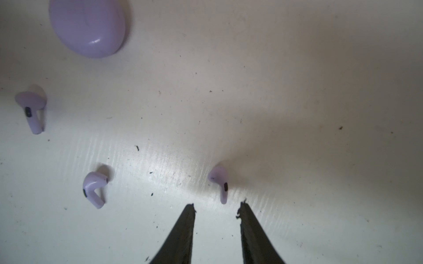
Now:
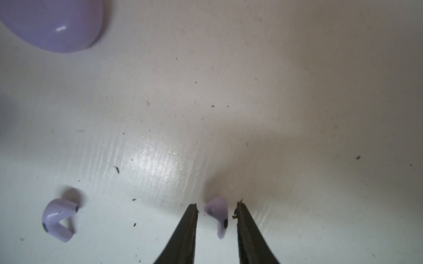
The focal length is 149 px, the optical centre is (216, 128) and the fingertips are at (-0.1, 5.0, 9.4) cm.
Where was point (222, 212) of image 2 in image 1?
[222, 177]
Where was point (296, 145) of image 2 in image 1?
[283, 119]
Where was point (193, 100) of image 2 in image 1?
[195, 88]
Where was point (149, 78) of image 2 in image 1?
[160, 73]
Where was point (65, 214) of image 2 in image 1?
[99, 183]
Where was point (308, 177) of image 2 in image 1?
[296, 148]
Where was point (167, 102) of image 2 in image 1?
[174, 91]
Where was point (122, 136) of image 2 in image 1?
[140, 120]
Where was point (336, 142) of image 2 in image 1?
[319, 115]
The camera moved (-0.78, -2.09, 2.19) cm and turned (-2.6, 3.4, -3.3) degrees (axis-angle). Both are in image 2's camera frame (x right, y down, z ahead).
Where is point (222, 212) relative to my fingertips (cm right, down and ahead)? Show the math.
Same point in image 1: (222, 177)
Lens distortion: small
With the camera's turn undone = (222, 177) rotated by (2.6, -3.4, 3.3) degrees = (211, 170)
Shift in y = 170 - 212 = -42 px
Pixels from centre = 170 - 128 = 42 px
Depth = (focal length * move down - pixels from centre * move ahead) / shift = (149 * (-2.09) - 42 * 2.19) / (-42) = (-311.41 - 91.98) / (-42) = -403.39 / (-42) = 9.6 cm
Right of the camera ≈ 0.4 cm
Down from the camera ≈ 5.1 cm
From the fingertips = (right, down, depth) - fingertips = (0.4, 5.1, 9.6) - (-0.1, 5.0, 9.4) = (0.5, 0.1, 0.2) cm
Is that point where the fingertips would close? yes
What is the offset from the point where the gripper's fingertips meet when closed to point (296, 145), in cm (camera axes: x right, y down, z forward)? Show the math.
Same point in image 1: (283, 119)
Lens distortion: small, but non-square pixels can throw off triangulation
Estimated depth ≈ 10.8 cm
Right of the camera = (x - centre x) * depth / focal length = (296 - 216) * 10.8 / 149 = 5.8 cm
Down from the camera = (y - centre y) * depth / focal length = (145 - 128) * 10.8 / 149 = 1.2 cm
From the fingertips = (right, down, depth) - fingertips = (5.8, 1.2, 10.8) - (-0.1, 5.0, 9.4) = (5.9, -3.8, 1.4) cm
Is that point where the fingertips would close? no
